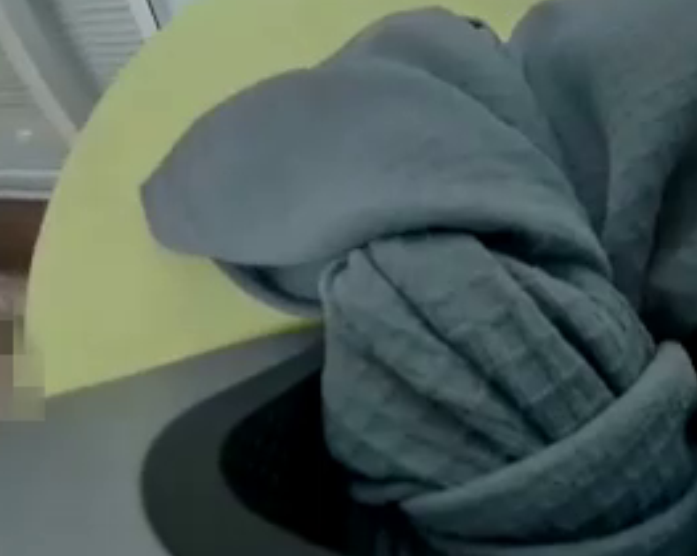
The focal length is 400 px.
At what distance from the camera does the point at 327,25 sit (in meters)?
0.259

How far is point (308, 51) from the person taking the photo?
0.823ft

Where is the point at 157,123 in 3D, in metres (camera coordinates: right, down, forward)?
(-0.122, -0.085, 0.245)

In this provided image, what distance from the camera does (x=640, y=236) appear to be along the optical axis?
0.078 m

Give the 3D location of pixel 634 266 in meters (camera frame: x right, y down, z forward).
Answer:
(0.066, 0.002, 0.081)

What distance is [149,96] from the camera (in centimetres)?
25.5

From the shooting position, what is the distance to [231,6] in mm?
279

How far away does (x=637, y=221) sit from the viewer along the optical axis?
7.7 centimetres

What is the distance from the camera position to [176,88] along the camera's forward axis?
0.254m

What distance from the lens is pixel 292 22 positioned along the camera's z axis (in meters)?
0.264

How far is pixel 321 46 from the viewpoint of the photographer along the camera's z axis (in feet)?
0.825
